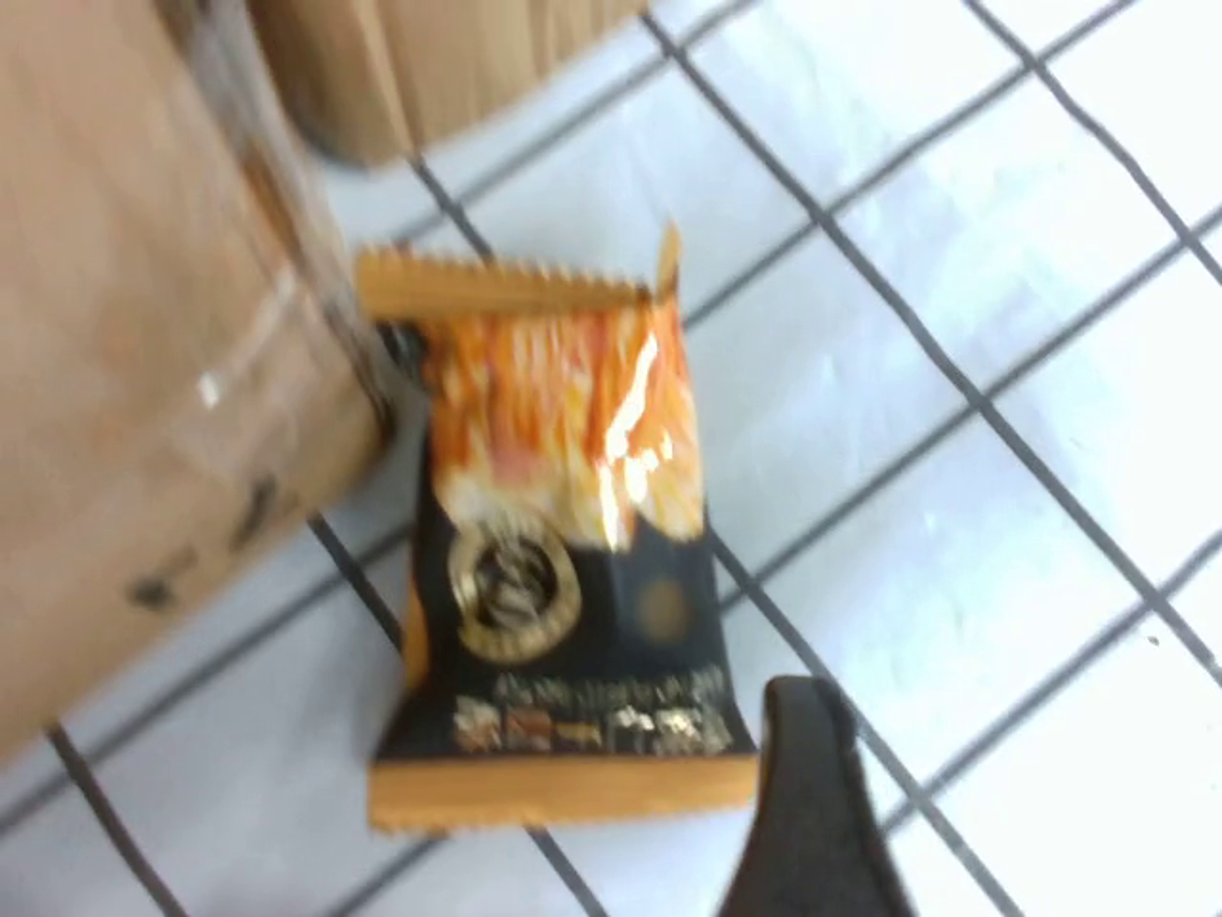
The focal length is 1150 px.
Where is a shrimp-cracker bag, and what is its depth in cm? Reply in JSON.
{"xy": [569, 698], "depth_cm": 17.0}
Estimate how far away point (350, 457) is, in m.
0.178
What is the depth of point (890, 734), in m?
0.184
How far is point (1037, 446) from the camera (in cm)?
19.5
